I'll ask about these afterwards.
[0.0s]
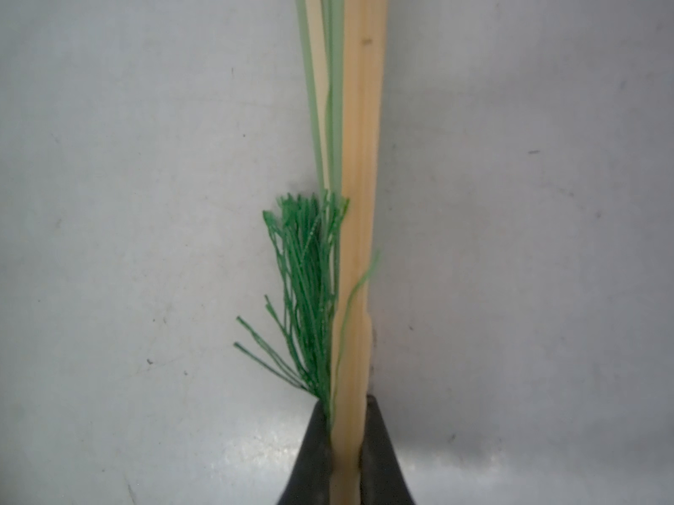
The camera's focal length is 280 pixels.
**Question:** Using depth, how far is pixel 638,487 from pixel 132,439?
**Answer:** roughly 17.5 cm

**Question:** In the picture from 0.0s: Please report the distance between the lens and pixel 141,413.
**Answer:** roughly 11.6 cm

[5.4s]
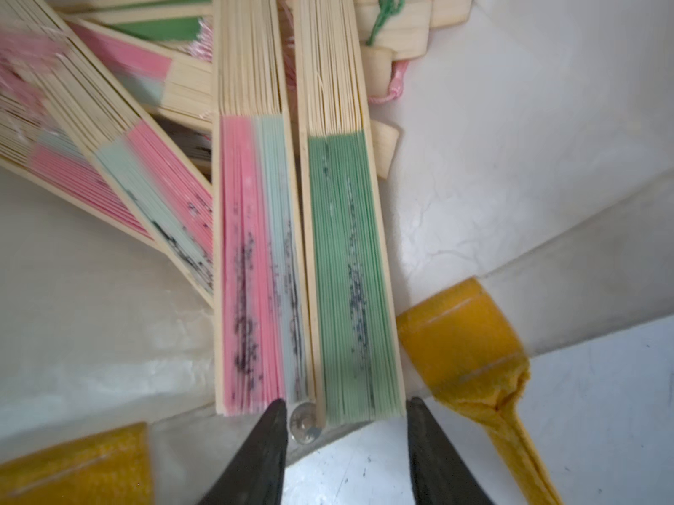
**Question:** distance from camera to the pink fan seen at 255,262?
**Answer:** roughly 10.7 cm

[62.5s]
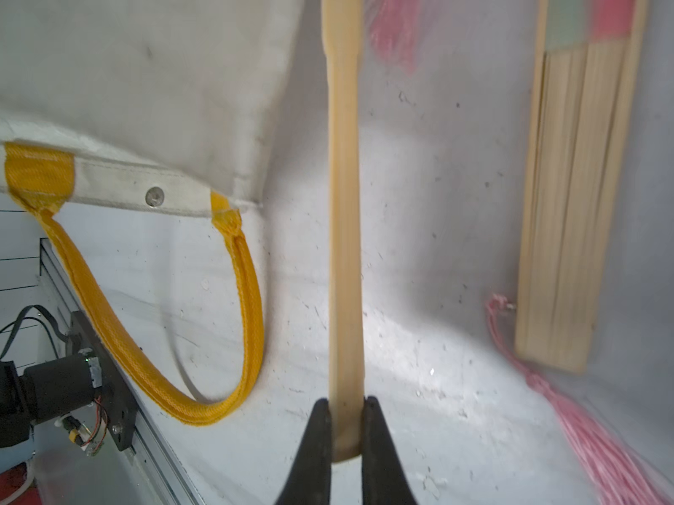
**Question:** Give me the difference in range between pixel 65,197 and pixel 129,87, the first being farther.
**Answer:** roughly 11.6 cm

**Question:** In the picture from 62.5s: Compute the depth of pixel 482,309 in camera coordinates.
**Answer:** roughly 11.6 cm

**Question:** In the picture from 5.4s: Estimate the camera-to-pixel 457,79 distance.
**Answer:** roughly 14.2 cm

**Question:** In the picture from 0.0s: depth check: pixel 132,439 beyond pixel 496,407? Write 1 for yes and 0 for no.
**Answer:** 1

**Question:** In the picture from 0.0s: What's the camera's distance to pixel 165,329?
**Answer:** roughly 11.2 cm

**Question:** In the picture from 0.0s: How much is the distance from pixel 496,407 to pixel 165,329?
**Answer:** roughly 12.0 cm

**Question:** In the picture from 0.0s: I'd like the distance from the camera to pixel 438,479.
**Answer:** roughly 9.1 cm

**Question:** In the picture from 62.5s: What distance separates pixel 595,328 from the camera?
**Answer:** roughly 9.6 cm

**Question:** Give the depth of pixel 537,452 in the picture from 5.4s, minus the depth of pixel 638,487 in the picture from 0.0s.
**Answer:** 4.6 cm

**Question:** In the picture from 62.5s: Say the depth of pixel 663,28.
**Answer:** roughly 8.2 cm

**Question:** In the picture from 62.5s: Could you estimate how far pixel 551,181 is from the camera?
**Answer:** roughly 9.5 cm

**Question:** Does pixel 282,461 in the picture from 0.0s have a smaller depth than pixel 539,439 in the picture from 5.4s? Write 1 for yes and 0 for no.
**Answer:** 1

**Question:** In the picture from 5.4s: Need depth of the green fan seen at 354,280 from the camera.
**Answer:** roughly 10.9 cm

